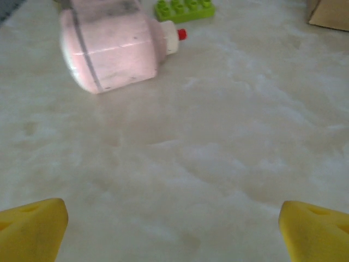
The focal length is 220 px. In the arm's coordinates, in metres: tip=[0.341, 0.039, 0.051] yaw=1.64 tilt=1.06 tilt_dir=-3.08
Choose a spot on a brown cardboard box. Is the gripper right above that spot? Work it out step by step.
Brown cardboard box: pixel (329, 13)
Going straight down, the gripper lands at: (172, 229)
Gap right in the picture ≈ 0.158 m
Gap up in the picture ≈ 0.197 m
Picture right, in the arm's axes = (cos(yaw), sin(yaw)) = (cos(1.64), sin(1.64)) = (-0.069, 0.998)
Picture up, in the arm's axes = (-sin(yaw), cos(yaw)) = (-0.998, -0.069)
Move = gap right · picture right + gap up · picture up = 0.158 · (-0.069, 0.998) + 0.197 · (-0.998, -0.069) = (-0.208, 0.144) m
New position = tip + move = (0.341, 0.039) + (-0.208, 0.144) = (0.133, 0.183) m
Distance to move = √((-0.208)² + 0.144²) = 0.253 m
Lined up (within 0.02 m)? 0.253 ≥ 0.02, so no
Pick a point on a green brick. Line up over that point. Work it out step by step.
Green brick: pixel (185, 9)
Going straight down, the gripper lands at: (172, 229)
Gap right in the picture ≈ 0.014 m
Gap up in the picture ≈ 0.227 m
Picture right, in the arm's axes = (cos(yaw), sin(yaw)) = (cos(1.64), sin(1.64)) = (-0.069, 0.998)
Picture up, in the arm's axes = (-sin(yaw), cos(yaw)) = (-0.998, -0.069)
Move = gap right · picture right + gap up · picture up = 0.014 · (-0.069, 0.998) + 0.227 · (-0.998, -0.069) = (-0.228, -0.002) m
New position = tip + move = (0.341, 0.039) + (-0.228, -0.002) = (0.113, 0.037) m
Distance to move = √((-0.228)² + (-0.002)²) = 0.228 m
Lined up already (within 0.02 m)? 0.228 ≥ 0.02, so no
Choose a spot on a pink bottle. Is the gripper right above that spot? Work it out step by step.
Pink bottle: pixel (115, 45)
Going straight down, the gripper lands at: (172, 229)
Gap right in the picture ≈ -0.039 m
Gap up in the picture ≈ 0.105 m
Picture right, in the arm's axes = (cos(yaw), sin(yaw)) = (cos(1.64), sin(1.64)) = (-0.069, 0.998)
Picture up, in the arm's axes = (-sin(yaw), cos(yaw)) = (-0.998, -0.069)
Move = gap right · picture right + gap up · picture up = -0.039 · (-0.069, 0.998) + 0.105 · (-0.998, -0.069) = (-0.102, -0.046) m
New position = tip + move = (0.341, 0.039) + (-0.102, -0.046) = (0.239, -0.007) m
Distance to move = √((-0.102)² + (-0.046)²) = 0.112 m
Lined up (within 0.02 m)? 0.112 ≥ 0.02, so no
